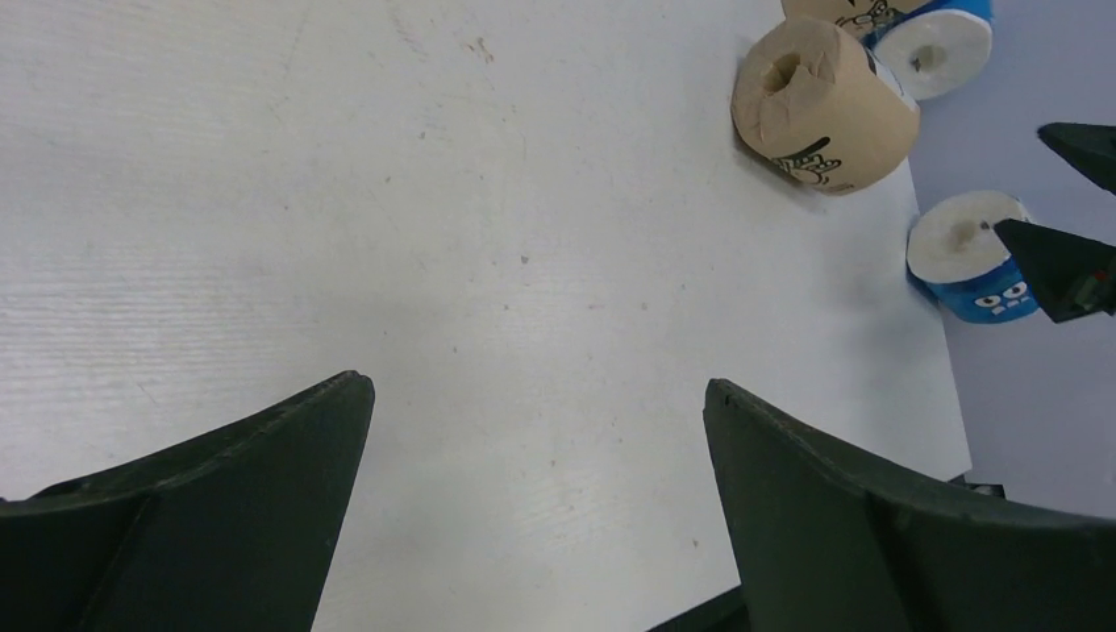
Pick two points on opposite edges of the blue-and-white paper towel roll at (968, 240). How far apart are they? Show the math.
Physical size ≈ 13.7 cm
Opposite edges: (964, 194), (976, 322)
Size in the image = √((976 - 964)² + (322 - 194)²) = 129 px
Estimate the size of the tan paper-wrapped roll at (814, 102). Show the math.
Physical size ≈ 15.1 cm
Opposite edges: (751, 50), (894, 169)
Size in the image = √((894 - 751)² + (169 - 50)²) = 186 px
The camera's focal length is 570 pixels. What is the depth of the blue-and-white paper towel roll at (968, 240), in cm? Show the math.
Depth = focal length × physical size / size in the image = 570 × 13.7 / 129 = 60.5 cm
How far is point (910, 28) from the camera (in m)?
0.59
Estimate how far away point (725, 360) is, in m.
0.41
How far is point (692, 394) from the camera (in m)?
0.39
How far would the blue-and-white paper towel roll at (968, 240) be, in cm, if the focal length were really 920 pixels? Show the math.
Depth = focal length × physical size / size in the image = 920 × 13.7 / 129 = 97.7 cm
